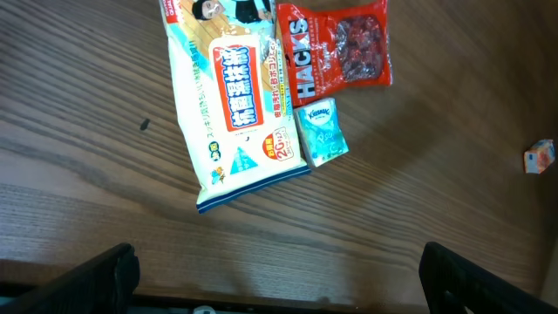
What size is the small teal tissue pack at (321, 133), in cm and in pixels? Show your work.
Physical span ≈ 7.2 cm
Edges: (313, 103), (329, 161)
Span in pixels = √((329 - 313)² + (161 - 103)²) = 60 px
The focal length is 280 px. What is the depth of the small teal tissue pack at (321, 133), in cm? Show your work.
Distance from the camera = focal length × physical span / span in pixels = 280 × 7.2 / 60 = 33.6 cm
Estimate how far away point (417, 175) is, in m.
0.464
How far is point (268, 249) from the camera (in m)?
0.357
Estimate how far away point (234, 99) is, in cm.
28.7
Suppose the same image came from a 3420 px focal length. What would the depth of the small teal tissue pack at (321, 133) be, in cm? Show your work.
Distance from the camera = focal length × physical span / span in pixels = 3420 × 7.2 / 60 = 410.4 cm
